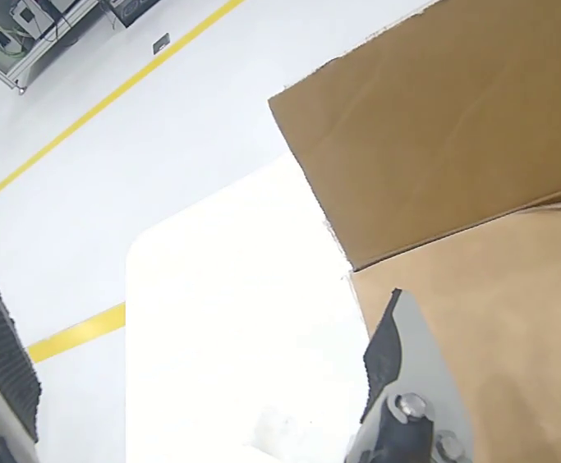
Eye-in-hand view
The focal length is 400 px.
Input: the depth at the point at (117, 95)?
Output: 218.8 centimetres
